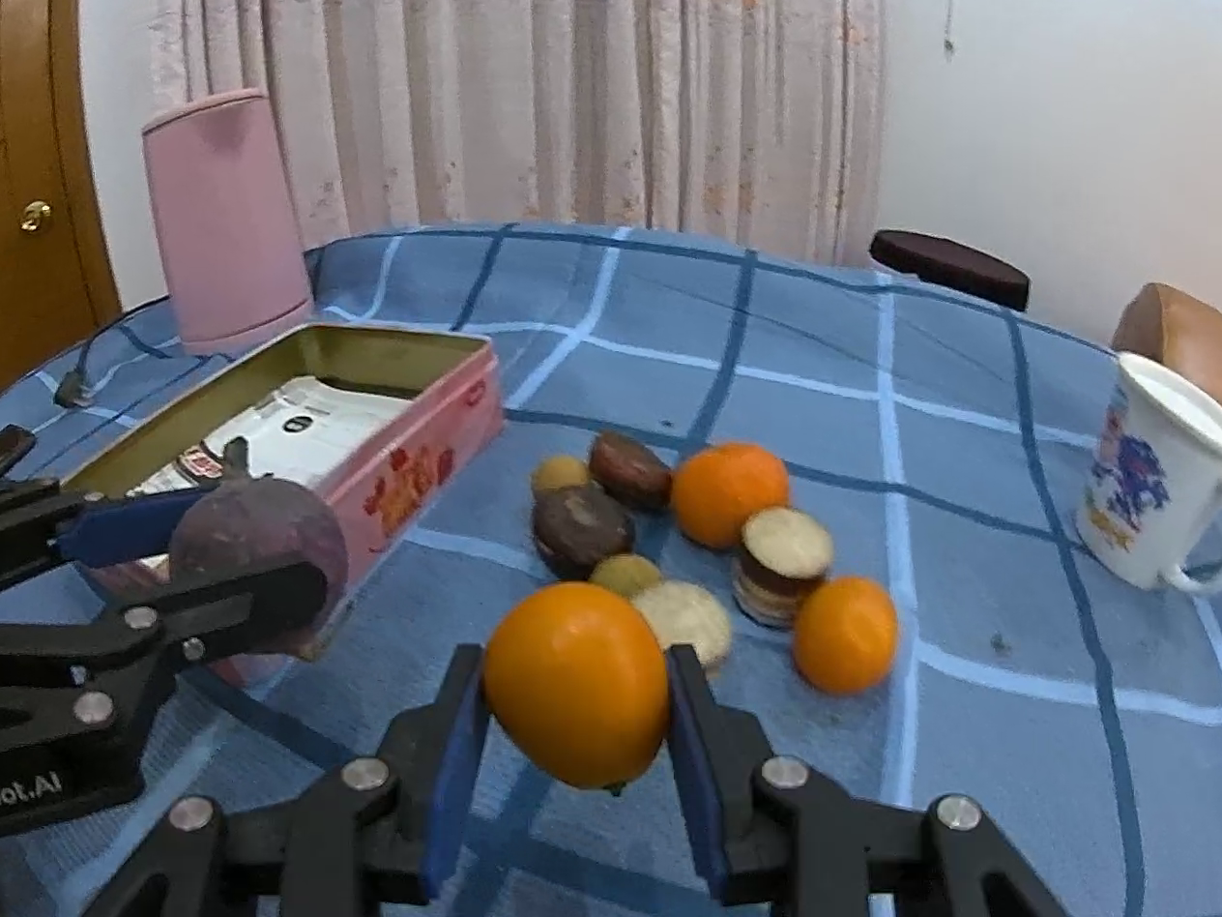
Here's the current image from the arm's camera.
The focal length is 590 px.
If a crop mistakenly cut the part of the blue checked cloth located at (1058, 669) out of the photo, which half was kept, left or right? Answer: left
Should the operator aim the camera further right or left to frame the blue checked cloth located at (1058, 669) in the middle? Answer: right
